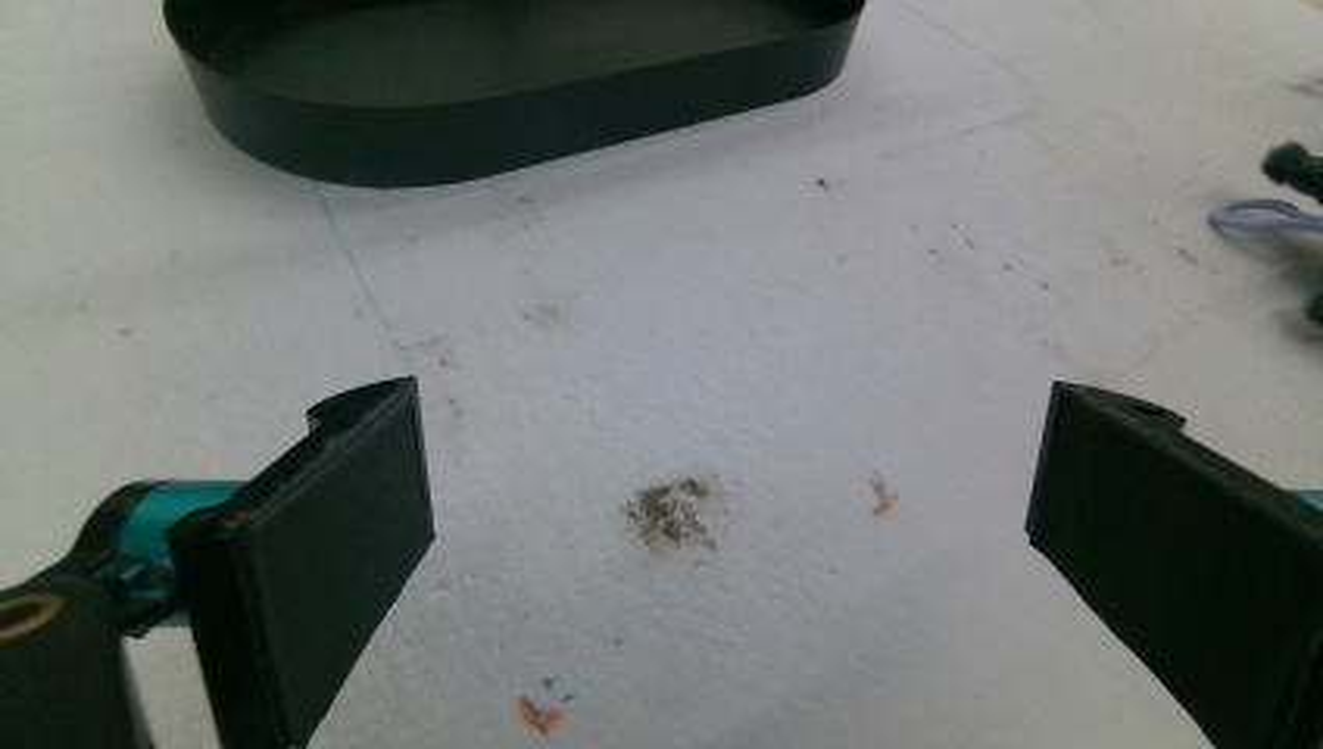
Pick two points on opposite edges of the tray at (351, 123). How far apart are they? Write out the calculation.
True size ≈ 23.1 cm
Opposite edges: (201, 93), (800, 93)
Size in the image = 800 − 201 = 599 px
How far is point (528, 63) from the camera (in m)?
0.30
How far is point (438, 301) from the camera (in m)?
0.20
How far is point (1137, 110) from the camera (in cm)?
34.2
